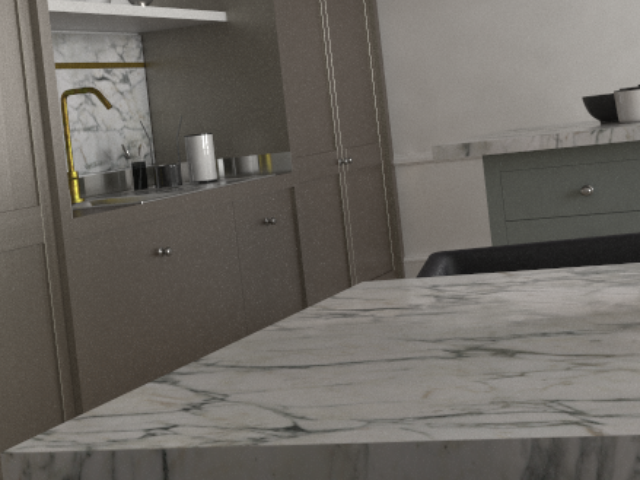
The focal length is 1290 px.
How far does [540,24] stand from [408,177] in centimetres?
85

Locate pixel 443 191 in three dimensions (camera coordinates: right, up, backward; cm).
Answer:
(52, 20, -538)

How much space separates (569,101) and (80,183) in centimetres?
201

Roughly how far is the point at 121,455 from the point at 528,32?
4.29 meters

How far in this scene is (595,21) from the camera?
5.04 m

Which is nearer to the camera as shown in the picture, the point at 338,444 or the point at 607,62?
the point at 338,444

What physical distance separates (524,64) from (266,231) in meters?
1.50

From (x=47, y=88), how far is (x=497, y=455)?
2.41m

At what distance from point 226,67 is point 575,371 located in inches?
137

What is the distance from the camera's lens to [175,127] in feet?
15.2

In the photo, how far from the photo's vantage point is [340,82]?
5024 mm

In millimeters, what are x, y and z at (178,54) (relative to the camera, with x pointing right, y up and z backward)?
(-497, 654, -4587)

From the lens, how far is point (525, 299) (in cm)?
159

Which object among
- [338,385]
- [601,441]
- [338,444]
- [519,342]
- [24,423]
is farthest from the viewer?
[24,423]

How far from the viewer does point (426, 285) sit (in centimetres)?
182

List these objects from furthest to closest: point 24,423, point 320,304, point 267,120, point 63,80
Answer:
point 267,120 > point 63,80 > point 24,423 > point 320,304

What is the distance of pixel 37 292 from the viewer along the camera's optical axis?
10.4ft

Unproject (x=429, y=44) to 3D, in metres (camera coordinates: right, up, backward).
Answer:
(0.45, 0.81, -5.32)

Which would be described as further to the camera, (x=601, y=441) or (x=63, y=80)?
(x=63, y=80)

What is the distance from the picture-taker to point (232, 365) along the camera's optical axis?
140 cm

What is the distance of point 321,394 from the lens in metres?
1.20

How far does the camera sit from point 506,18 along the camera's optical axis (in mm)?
5177

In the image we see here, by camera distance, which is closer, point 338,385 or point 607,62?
point 338,385
